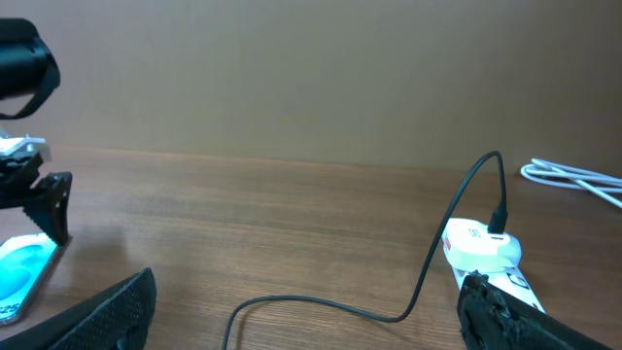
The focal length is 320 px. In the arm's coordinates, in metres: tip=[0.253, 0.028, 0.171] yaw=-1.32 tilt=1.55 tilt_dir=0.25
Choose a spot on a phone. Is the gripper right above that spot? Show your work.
Phone: pixel (29, 252)
Going straight down, the gripper lands: below the picture
Gap right in the picture: about -0.328 m
Gap up in the picture: about 0.220 m
Picture right, in the arm's axes = (cos(yaw), sin(yaw)) = (cos(-1.32), sin(-1.32)) = (0.248, -0.969)
Picture up, in the arm's axes = (-sin(yaw), cos(yaw)) = (0.969, 0.248)
Move = gap right * picture right + gap up * picture up = -0.328 * (0.248, -0.969) + 0.220 * (0.969, 0.248) = (0.132, 0.372) m
New position = tip + move = (0.253, 0.028) + (0.132, 0.372) = (0.385, 0.400) m
Length of the move = sqrt(0.132^2 + 0.372^2) = 0.395 m
Lined up (within 0.02 m)? 0.395 >= 0.02, so no
